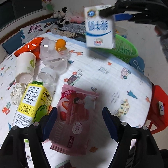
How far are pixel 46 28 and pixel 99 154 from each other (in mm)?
1345

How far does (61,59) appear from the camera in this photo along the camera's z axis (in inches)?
7.48

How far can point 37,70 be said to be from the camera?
21.7 centimetres

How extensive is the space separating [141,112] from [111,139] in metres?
0.10

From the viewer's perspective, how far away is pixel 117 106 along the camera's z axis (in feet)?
0.51

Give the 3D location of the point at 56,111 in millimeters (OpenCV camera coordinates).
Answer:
(-38, 37, 101)

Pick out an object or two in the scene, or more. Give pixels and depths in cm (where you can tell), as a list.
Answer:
- clear plastic container (53, 55)
- white paper cup (25, 67): 15.7 cm
- basket (125, 51): 39.0 cm
- yellow label (33, 101): 10.4 cm
- patterned bedsheet (118, 90): 17.8 cm
- pink snack wrapper (75, 116): 12.1 cm

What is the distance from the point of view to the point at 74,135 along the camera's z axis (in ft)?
0.34

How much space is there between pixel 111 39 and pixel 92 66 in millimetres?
97

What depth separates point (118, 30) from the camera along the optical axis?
0.73 meters

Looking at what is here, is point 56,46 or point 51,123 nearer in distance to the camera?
point 51,123

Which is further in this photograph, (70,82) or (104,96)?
(70,82)

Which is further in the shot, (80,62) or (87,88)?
(80,62)

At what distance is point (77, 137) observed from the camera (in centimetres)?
10.3

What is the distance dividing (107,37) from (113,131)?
166 mm

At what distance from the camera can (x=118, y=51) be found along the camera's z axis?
44.1 cm

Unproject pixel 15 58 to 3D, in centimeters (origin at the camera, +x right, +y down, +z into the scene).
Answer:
(-35.3, -14.3, 28.2)

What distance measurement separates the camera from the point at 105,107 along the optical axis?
4.02 inches
